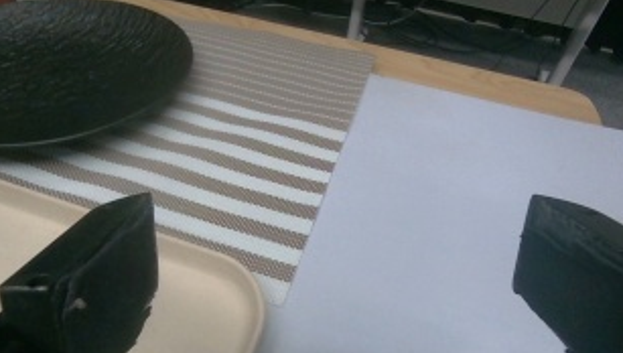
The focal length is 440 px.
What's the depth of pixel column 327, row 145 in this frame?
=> About 31.0 centimetres.
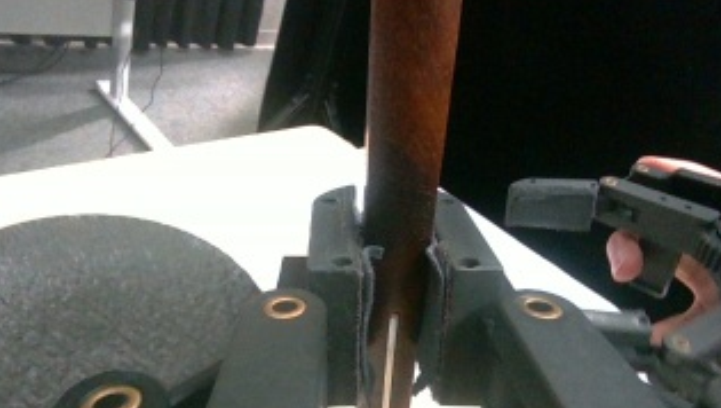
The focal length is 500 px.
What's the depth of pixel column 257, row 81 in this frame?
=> About 239.3 centimetres.
